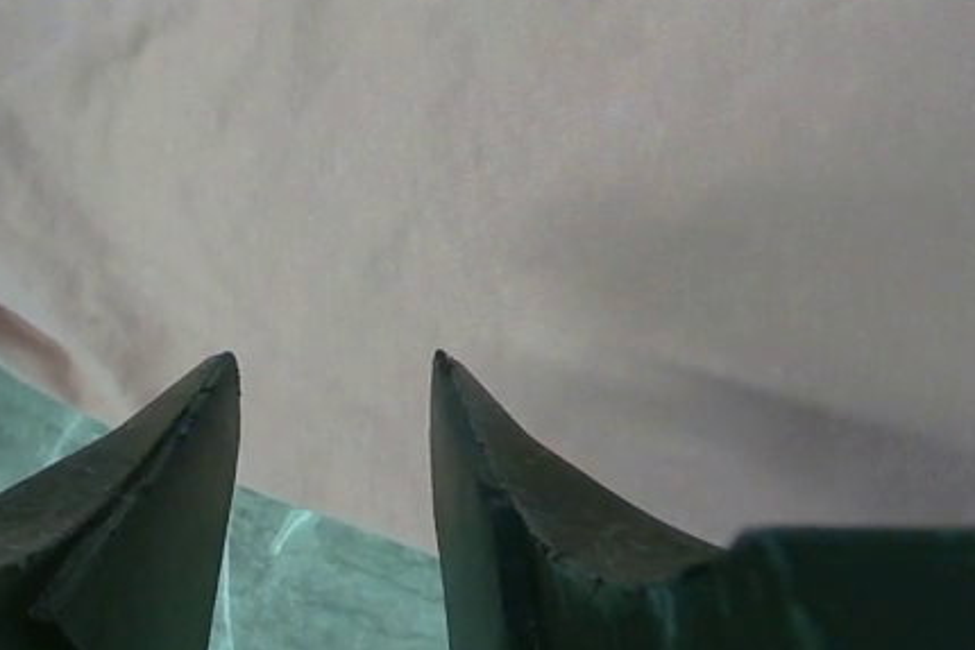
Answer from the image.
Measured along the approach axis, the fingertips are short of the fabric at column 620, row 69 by 6 centimetres.
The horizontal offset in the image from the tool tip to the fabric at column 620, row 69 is 6 centimetres right.
